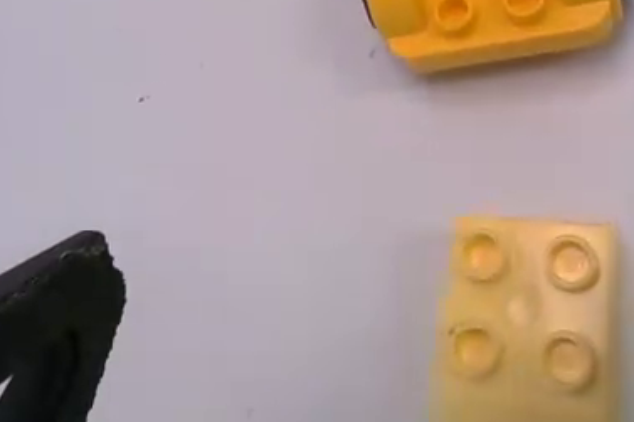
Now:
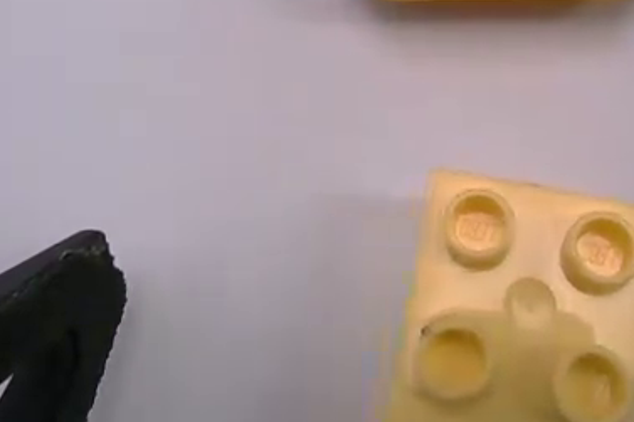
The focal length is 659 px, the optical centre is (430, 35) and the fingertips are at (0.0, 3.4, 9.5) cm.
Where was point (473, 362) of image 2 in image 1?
[488, 350]
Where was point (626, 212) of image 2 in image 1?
[585, 232]
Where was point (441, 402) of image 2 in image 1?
[467, 378]
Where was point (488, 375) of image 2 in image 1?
[495, 357]
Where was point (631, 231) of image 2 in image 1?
[587, 246]
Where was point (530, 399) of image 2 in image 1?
[527, 371]
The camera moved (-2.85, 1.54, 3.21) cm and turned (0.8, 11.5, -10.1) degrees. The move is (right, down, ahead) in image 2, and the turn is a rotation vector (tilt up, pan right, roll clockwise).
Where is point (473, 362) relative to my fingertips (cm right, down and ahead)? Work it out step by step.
In image 1: (488, 350)
Lens distortion: small
Without the rotation = (488, 350) rotated by (-0.8, -11.5, 10.1) degrees = (298, 359)
Disparity in x = 298 - 473 = -175 px
Pixels from centre = 298 - 430 = -132 px
Depth = (focal length * move right - pixels from centre * move ahead) / disparity = (659 * (-2.85) - (-132) * 3.21) / (-175) = (-1878.15 - (-423.72)) / (-175) = -1454.43 / (-175) = 8.3 cm
Right of the camera = (x - centre x) * depth / focal length = (473 - 430) * 8.3 / 659 = 0.5 cm
Down from the camera = (y - centre y) * depth / focal length = (362 - 35) * 8.3 / 659 = 4.1 cm
Offset = (right, down, depth) - fingertips = (0.5, 4.1, 8.3) - (0.0, 3.4, 9.5) = (0.5, 0.7, -1.2) cm
Would the fingertips close on that exact spot? yes
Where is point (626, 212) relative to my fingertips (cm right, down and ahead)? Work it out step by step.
In image 1: (585, 232)
Lens distortion: small
Without the rotation = (585, 232) rotated by (-0.8, -11.5, 10.1) degrees = (414, 250)
Disparity in x = 414 - 626 = -212 px
Pixels from centre = 414 - 430 = -16 px
Depth = (focal length * move right - pixels from centre * move ahead) / disparity = (659 * (-2.85) - (-16) * 3.21) / (-212) = (-1878.15 - (-51.36)) / (-212) = -1826.79 / (-212) = 8.6 cm
Right of the camera = (x - centre x) * depth / focal length = (626 - 430) * 8.6 / 659 = 2.6 cm
Down from the camera = (y - centre y) * depth / focal length = (212 - 35) * 8.6 / 659 = 2.3 cm
Offset = (right, down, depth) - fingertips = (2.6, 2.3, 8.6) - (0.0, 3.4, 9.5) = (2.6, -1.1, -0.9) cm
Would the fingertips close on that exact spot? maybe
